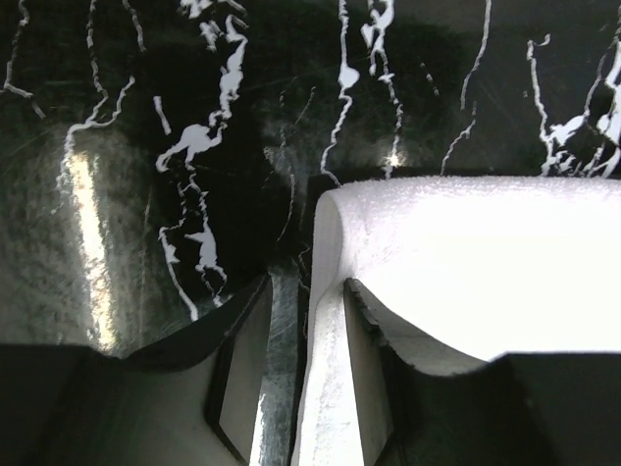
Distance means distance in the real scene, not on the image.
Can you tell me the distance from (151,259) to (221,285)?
1.07 inches

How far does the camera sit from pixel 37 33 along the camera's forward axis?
10.2 cm

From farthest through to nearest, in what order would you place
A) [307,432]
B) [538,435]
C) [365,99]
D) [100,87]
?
[307,432], [365,99], [100,87], [538,435]

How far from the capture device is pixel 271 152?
13.4 cm

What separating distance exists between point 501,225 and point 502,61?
0.067m

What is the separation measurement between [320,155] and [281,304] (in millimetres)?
63

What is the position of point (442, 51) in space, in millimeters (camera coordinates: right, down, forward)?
(49, -67, 141)

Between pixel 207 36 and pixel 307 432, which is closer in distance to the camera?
pixel 207 36

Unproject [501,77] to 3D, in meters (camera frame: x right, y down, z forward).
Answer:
(0.077, -0.063, 0.153)

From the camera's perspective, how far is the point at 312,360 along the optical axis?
0.164 metres

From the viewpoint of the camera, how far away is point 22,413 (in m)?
0.030

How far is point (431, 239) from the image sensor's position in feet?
0.521

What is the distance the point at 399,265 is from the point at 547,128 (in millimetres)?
93

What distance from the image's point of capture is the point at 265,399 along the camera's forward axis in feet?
0.572

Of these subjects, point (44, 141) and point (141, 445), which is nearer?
point (141, 445)

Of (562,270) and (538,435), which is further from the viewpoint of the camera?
(562,270)

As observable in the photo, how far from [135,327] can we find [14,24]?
9.9cm

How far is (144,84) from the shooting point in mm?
114

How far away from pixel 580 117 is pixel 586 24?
39 millimetres

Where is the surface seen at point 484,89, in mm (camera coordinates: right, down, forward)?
(70, -57, 153)

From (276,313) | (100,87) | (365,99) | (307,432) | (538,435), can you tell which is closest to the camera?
(538,435)

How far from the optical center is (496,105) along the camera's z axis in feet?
0.517

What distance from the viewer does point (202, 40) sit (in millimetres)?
115
